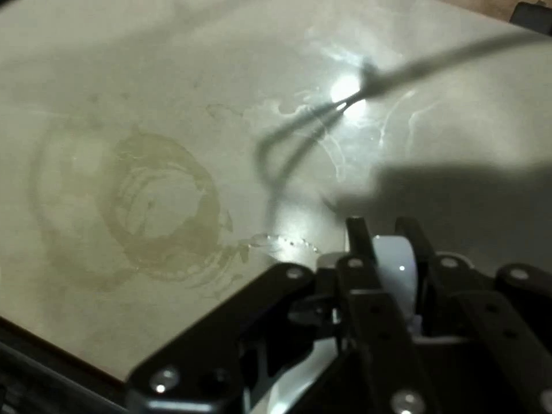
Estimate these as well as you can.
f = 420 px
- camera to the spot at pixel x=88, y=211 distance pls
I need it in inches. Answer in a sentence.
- From the viewpoint of this photo, the spot at pixel x=88, y=211 is 10.1 inches away.
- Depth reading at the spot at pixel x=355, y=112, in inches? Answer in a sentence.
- The spot at pixel x=355, y=112 lies at roughly 8.1 inches from the camera.
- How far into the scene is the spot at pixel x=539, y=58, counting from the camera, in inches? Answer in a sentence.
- The range from the camera to the spot at pixel x=539, y=58 is 7.0 inches.
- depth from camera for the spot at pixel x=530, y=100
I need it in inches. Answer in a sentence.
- The spot at pixel x=530, y=100 is at a depth of 7.2 inches.
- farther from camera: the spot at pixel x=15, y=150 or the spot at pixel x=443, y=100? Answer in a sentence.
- When the spot at pixel x=15, y=150 and the spot at pixel x=443, y=100 are compared by camera distance, the farther is the spot at pixel x=15, y=150.
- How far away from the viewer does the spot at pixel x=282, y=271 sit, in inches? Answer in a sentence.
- From the look of it, the spot at pixel x=282, y=271 is 4.8 inches from the camera.
